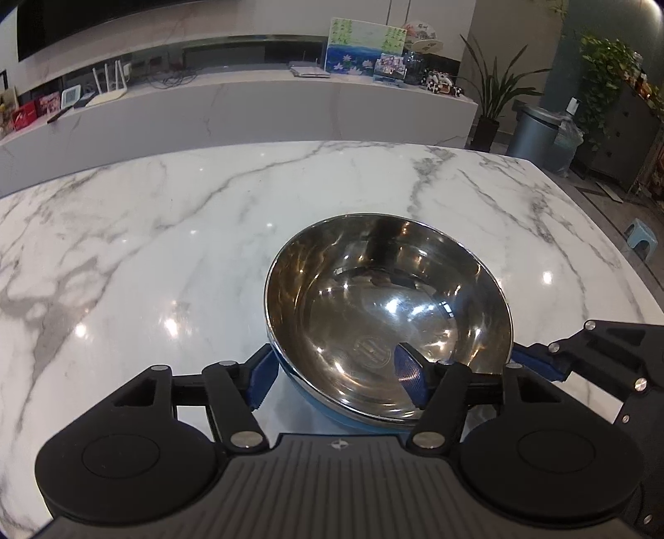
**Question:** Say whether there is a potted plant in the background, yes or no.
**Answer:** Yes, there is.

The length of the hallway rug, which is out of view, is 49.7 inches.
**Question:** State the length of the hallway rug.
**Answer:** The hallway rug is 49.7 inches long.

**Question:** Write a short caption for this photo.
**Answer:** Robot gripper at a shiny metal bowl

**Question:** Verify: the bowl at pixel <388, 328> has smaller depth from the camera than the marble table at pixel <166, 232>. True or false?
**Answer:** True.

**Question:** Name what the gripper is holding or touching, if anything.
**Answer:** A metal bowl

